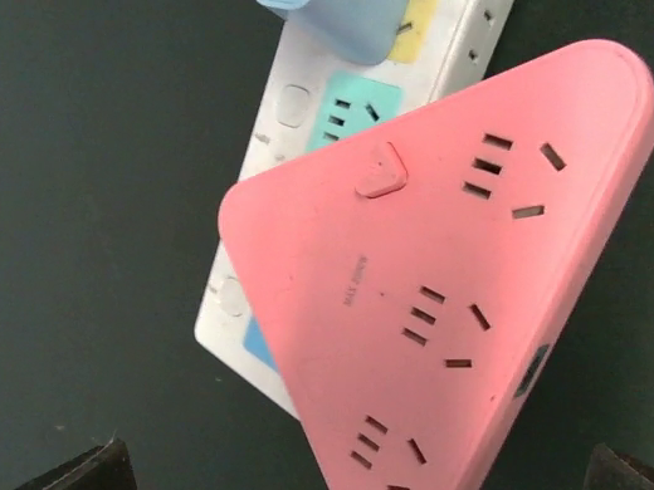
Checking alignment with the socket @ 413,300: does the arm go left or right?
It's right for the socket @ 413,300.
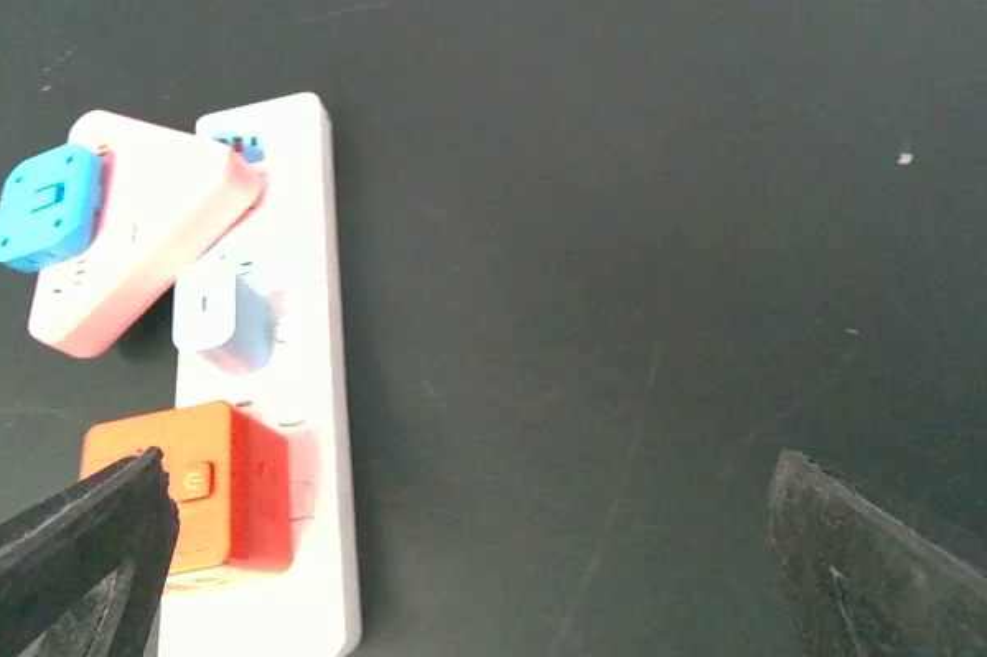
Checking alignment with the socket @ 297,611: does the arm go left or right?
It's left for the socket @ 297,611.
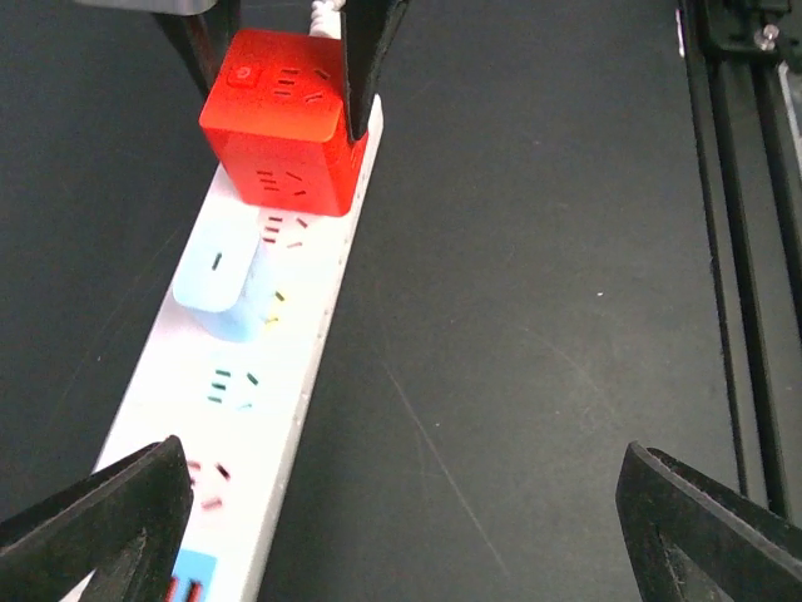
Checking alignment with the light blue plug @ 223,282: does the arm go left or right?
It's left for the light blue plug @ 223,282.
